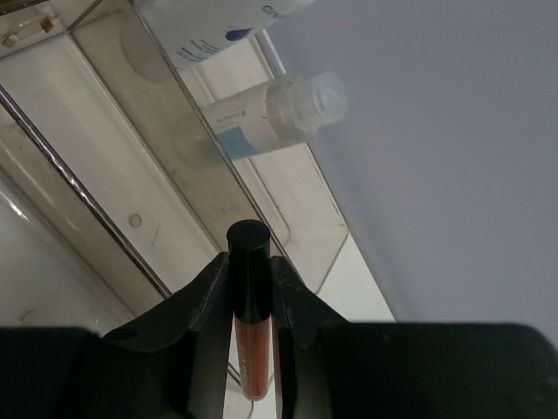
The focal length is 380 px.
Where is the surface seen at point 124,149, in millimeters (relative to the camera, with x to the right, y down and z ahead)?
(-95, -37, 234)

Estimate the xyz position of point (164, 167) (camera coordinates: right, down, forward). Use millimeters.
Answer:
(-75, -27, 249)

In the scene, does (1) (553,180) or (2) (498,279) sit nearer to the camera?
(1) (553,180)

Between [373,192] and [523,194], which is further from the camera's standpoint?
[373,192]

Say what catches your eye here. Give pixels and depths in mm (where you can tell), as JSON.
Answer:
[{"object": "white bottle", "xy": [223, 12], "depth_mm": 196}, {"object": "clear-capped bottle", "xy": [263, 116]}, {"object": "lip tube", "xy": [252, 354], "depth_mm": 146}, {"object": "organizer tray", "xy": [75, 177]}]

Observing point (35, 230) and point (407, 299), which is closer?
point (35, 230)

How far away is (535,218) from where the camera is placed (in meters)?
0.371

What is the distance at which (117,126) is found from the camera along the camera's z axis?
0.232 metres

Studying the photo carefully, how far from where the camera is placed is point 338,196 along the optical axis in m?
0.452

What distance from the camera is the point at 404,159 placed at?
39.6 cm

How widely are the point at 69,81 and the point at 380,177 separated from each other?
316mm

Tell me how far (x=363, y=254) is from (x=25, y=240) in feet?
1.270

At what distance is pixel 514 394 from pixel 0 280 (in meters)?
0.212

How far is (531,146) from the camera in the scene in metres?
0.331

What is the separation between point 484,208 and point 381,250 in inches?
5.59

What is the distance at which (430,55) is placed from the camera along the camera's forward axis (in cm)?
32.1

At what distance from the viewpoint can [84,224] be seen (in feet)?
0.638

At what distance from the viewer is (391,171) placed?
1.359ft
